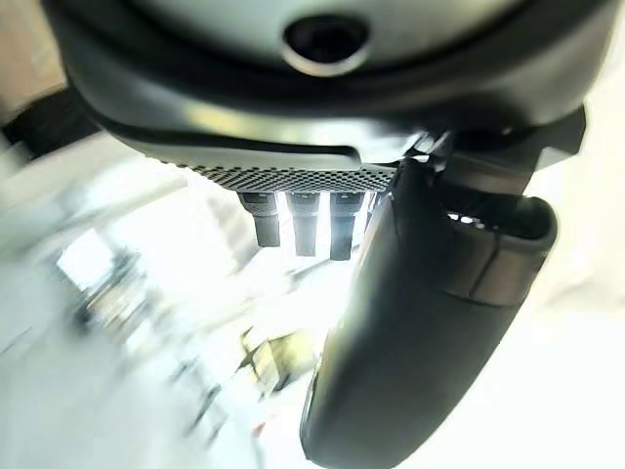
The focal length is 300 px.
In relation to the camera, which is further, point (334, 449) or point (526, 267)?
point (334, 449)

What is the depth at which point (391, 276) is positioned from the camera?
0.224 feet

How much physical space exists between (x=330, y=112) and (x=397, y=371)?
62mm

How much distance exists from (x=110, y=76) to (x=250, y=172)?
0.037 meters

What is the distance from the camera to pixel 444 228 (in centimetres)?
6.0

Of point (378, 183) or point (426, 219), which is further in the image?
point (378, 183)

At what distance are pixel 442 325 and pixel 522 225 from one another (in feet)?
0.088

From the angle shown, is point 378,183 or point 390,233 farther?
point 378,183

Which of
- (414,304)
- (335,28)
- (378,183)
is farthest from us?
(378,183)

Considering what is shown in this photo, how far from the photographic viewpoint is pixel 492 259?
0.187ft

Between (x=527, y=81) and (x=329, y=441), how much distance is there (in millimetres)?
104

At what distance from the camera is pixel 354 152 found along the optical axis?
64 millimetres

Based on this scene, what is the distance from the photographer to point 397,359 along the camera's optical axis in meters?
0.073

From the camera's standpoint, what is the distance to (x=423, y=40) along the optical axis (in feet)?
0.151

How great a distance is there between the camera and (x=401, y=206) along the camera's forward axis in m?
0.066

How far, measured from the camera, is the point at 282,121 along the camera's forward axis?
2.13 inches

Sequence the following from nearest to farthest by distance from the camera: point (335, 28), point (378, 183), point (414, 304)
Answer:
point (335, 28) → point (414, 304) → point (378, 183)

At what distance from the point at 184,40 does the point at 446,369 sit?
85 millimetres

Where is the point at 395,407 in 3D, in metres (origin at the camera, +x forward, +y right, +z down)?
(0.079, 0.018, 0.043)

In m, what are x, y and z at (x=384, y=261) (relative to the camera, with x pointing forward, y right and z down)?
(0.069, 0.013, 0.004)

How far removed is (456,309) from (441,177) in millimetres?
28

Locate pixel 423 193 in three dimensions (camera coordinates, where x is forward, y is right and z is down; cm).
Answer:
(6.3, 2.1, -1.1)

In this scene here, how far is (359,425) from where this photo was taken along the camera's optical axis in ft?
0.281
